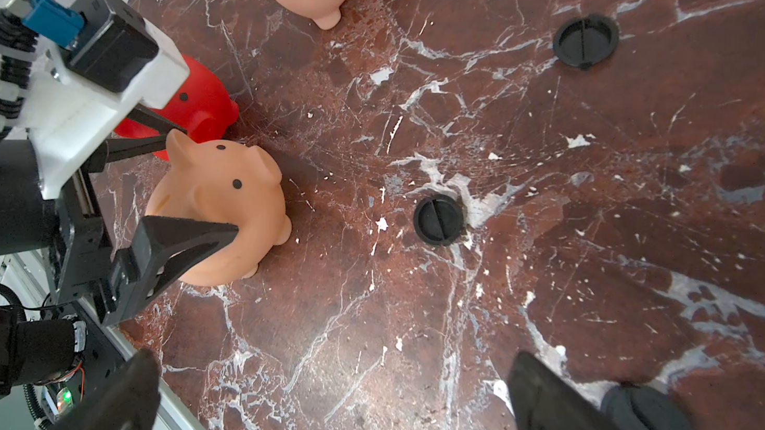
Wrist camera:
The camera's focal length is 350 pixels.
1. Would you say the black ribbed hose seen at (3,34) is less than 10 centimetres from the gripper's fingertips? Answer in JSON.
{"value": false}
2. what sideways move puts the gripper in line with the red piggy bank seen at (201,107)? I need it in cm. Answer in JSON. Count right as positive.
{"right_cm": -12.7}
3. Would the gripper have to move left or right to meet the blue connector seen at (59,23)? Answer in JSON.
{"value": "left"}
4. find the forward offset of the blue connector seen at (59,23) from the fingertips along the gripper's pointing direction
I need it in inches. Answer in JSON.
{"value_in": 3.6}
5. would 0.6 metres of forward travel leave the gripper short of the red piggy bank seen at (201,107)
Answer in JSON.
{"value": false}
